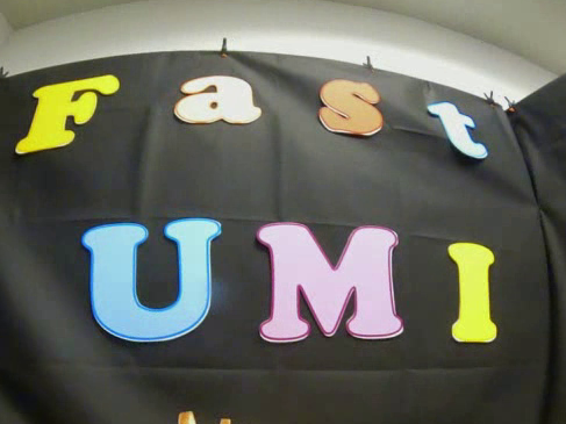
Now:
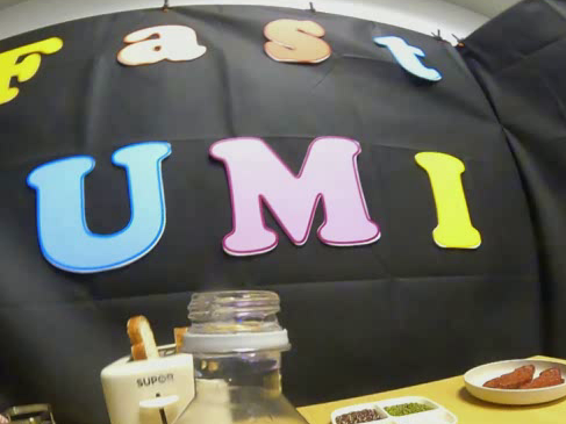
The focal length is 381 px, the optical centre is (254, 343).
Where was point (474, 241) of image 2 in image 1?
[490, 334]
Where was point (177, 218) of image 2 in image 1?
[221, 300]
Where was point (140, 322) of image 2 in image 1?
[188, 418]
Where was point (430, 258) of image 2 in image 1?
[445, 351]
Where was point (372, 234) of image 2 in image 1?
[395, 328]
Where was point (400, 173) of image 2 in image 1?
[431, 266]
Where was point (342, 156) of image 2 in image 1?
[379, 248]
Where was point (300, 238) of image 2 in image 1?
[330, 330]
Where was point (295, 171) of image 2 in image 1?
[334, 262]
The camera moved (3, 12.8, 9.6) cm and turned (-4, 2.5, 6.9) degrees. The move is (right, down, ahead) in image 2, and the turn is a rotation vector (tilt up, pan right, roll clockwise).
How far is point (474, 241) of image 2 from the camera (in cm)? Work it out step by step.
In image 1: (490, 334)
Lens distortion: too large to triangulate
Estimated depth ≈ 82.5 cm
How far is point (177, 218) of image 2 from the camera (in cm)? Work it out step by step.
In image 1: (221, 300)
Lens distortion: too large to triangulate
Estimated depth ≈ 68.5 cm
